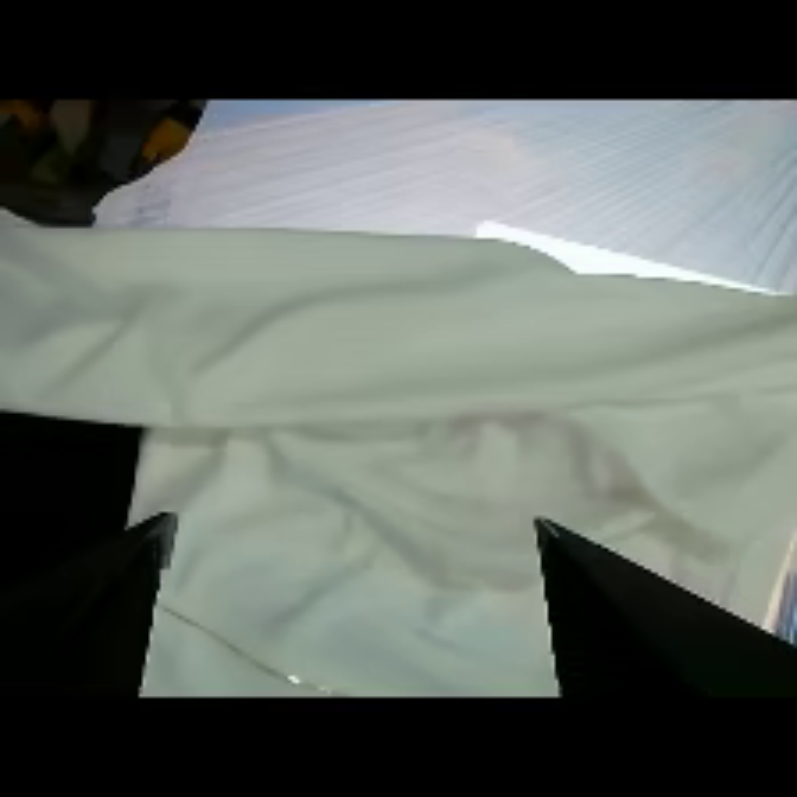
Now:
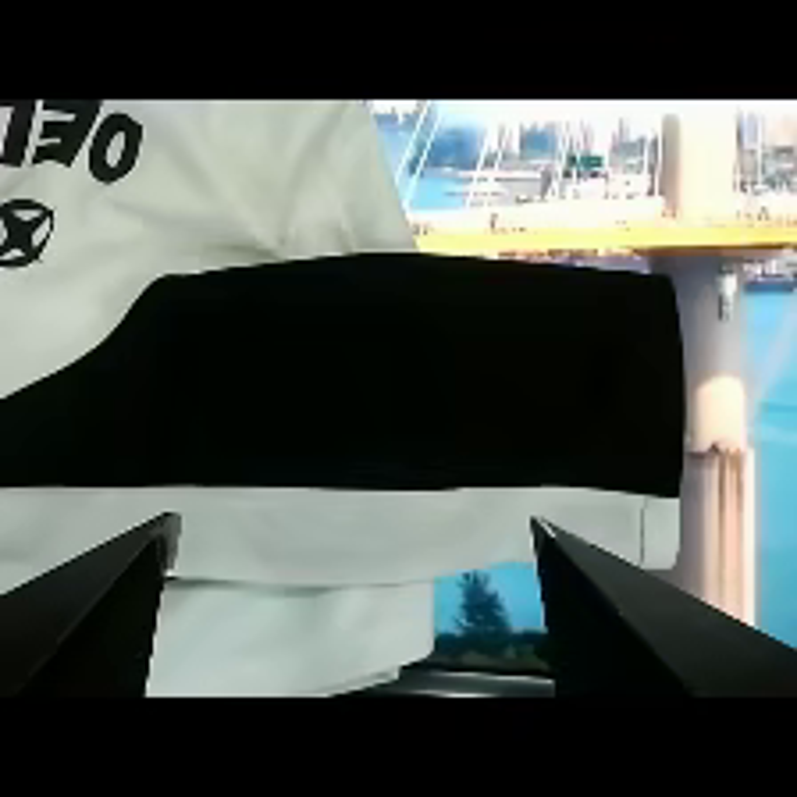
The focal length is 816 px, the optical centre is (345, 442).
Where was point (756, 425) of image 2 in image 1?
out of view
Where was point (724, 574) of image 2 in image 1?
out of view
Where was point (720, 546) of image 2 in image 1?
out of view
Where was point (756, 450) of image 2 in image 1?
out of view
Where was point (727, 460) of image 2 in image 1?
out of view
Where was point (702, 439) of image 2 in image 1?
out of view
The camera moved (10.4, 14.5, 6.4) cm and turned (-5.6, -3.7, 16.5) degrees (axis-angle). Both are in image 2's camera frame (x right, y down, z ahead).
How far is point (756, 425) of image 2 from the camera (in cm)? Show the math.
Same point in image 1: out of view, so can't triangulate
Depth by eye ~ 43.6 cm
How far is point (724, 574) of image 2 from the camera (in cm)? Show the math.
Same point in image 1: out of view, so can't triangulate
Depth by eye ~ 43.0 cm
